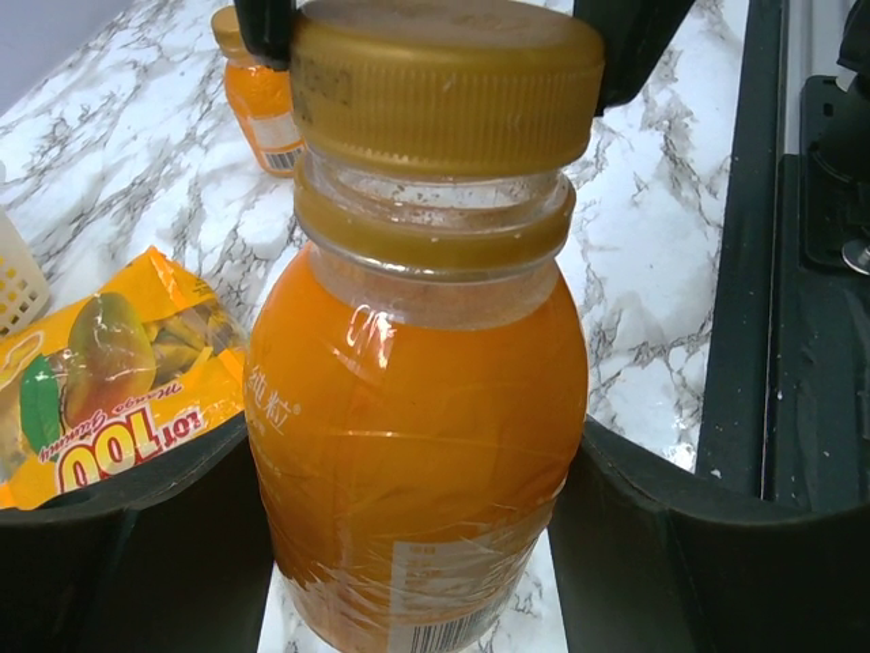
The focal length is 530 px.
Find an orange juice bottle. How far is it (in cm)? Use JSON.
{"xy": [415, 408], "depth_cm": 7.3}
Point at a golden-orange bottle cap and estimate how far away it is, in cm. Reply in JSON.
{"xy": [450, 82], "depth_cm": 5.4}
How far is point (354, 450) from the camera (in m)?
0.076
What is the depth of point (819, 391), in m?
0.300
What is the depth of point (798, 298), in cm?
33.2
